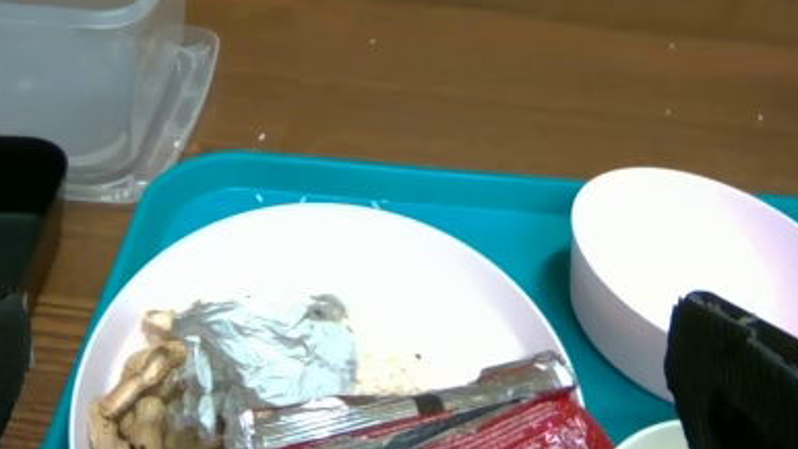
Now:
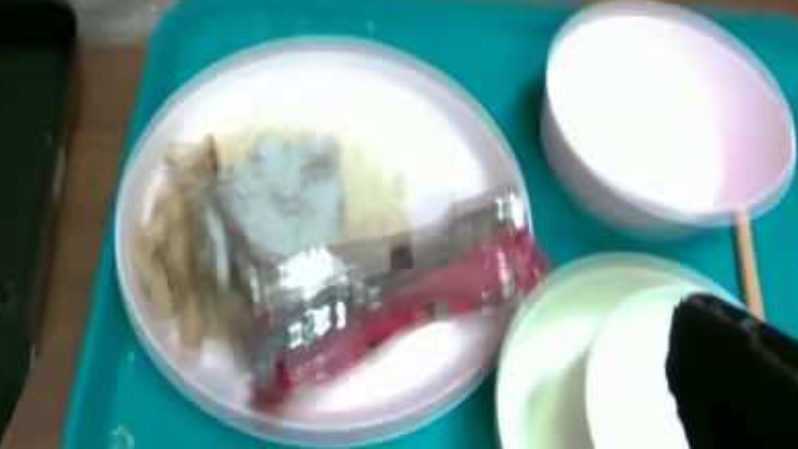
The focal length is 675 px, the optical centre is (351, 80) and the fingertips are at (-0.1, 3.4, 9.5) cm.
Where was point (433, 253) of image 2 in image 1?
[470, 405]
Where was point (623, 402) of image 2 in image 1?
out of view
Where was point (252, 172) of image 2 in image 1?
[252, 307]
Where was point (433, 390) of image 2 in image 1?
out of view
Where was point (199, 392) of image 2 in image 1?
out of view
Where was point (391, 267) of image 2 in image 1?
[421, 420]
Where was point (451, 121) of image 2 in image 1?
[475, 285]
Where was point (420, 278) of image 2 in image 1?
[457, 437]
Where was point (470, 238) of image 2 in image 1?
[509, 398]
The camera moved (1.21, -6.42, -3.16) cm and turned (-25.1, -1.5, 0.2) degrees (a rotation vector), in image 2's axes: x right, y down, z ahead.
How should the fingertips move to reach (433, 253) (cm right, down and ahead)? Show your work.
Match in image 1: (470, 405)
Lens distortion: small
Corrected for the turn = (470, 405) rotated by (25.1, 1.5, -0.2) degrees = (476, 87)
Shift in y = 87 − 253 = -166 px
Pixels from centre = 87 − 80 = 7 px
Depth = (focal length × move down − pixels from centre × move ahead) ÷ shift = (675 × (-6.42) − 7 × (-3.16)) ÷ (-166) = (-4333.5 − (-22.12)) ÷ (-166) = -4311.38 ÷ (-166) = 26.0 cm
Right of the camera = (x − centre x) × depth ÷ focal length = (433 − 351) × 26.0 ÷ 675 = 3.2 cm
Down from the camera = (y − centre y) × depth ÷ focal length = (253 − 80) × 26.0 ÷ 675 = 6.7 cm
From the fingertips = (right, down, depth) − fingertips = (3.2, 6.7, 26.0) − (-0.1, 3.4, 9.5) = (3.3, 3.3, 16.5) cm
Between the fingers? no
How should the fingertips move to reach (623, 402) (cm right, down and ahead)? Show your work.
Match in image 1: out of view, so can't triangulate
Depth ≈ 22.6 cm
Right of the camera ≈ 9.2 cm
Down from the camera ≈ 10.9 cm
From the fingertips = (right, down, depth) − fingertips = (9.2, 10.9, 22.6) − (-0.1, 3.4, 9.5) = (9.3, 7.5, 13.1) cm
Between the fingers? no
